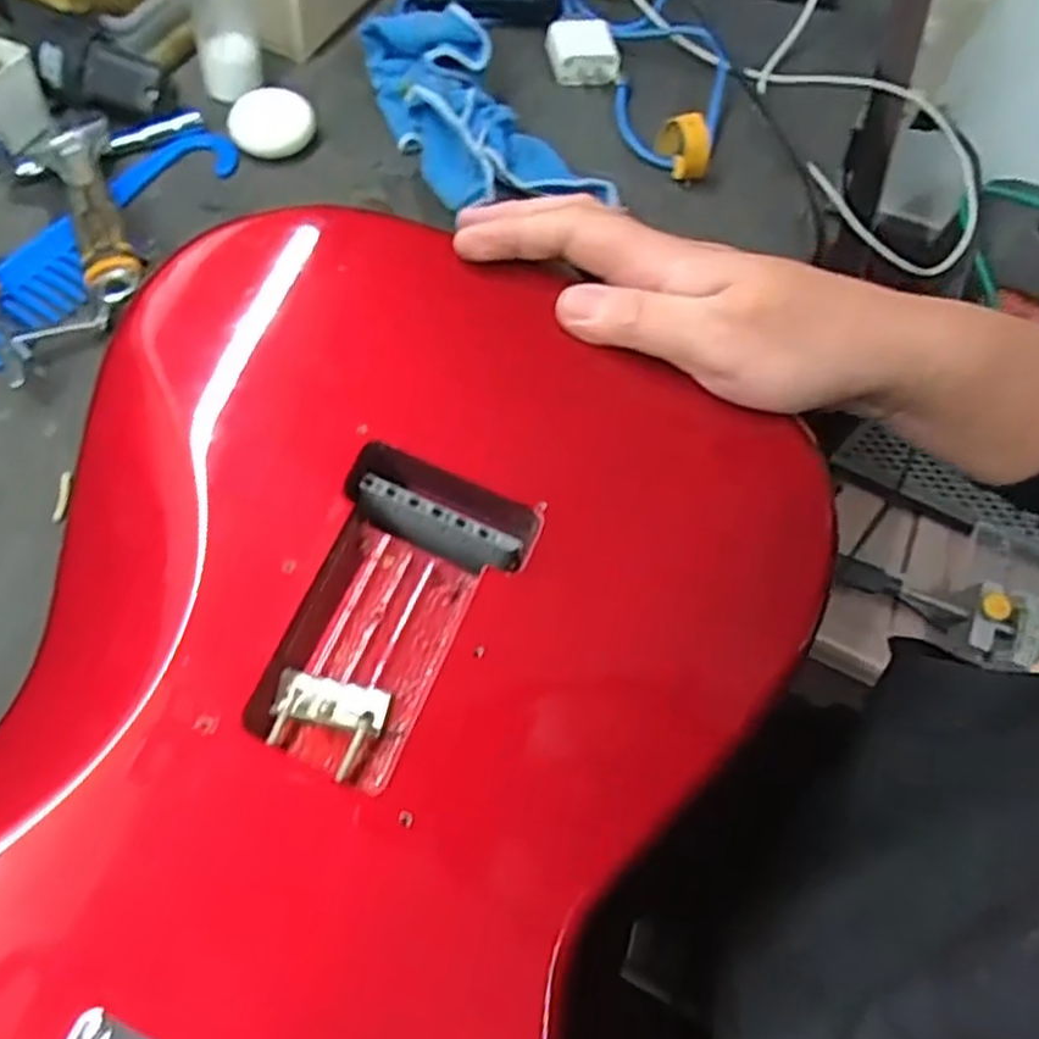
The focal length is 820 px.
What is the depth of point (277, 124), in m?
0.537
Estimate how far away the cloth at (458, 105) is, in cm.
53.4
